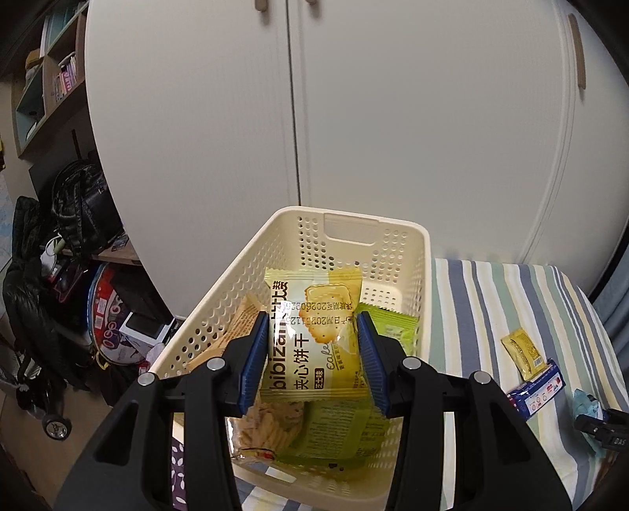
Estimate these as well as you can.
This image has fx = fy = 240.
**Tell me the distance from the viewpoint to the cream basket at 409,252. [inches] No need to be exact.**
11 in

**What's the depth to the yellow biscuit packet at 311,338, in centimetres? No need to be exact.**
11 cm

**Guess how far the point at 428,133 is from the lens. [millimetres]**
262 mm

